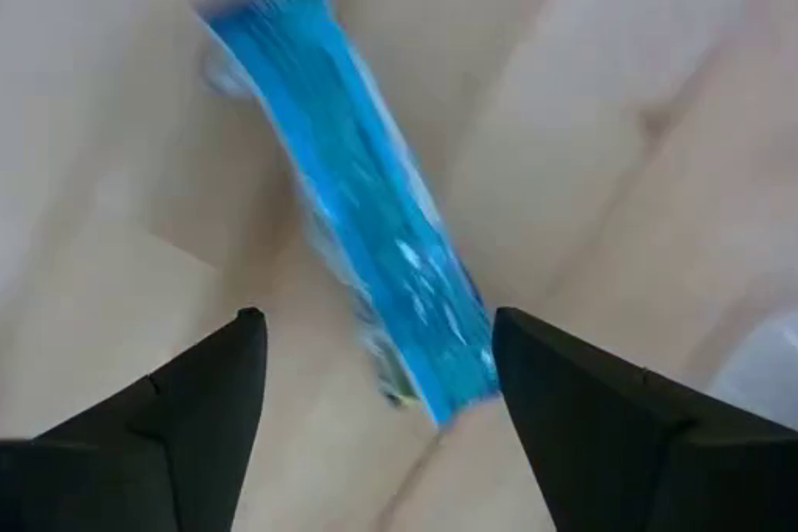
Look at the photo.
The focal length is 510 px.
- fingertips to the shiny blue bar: 1 centimeter left, 2 centimeters up and 2 centimeters forward.
